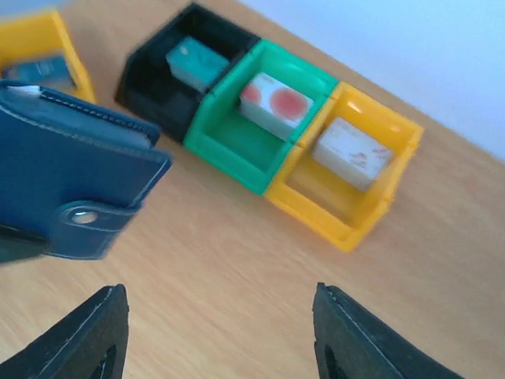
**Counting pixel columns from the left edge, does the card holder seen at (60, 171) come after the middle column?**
No

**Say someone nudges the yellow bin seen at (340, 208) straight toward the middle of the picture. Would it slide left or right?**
Left

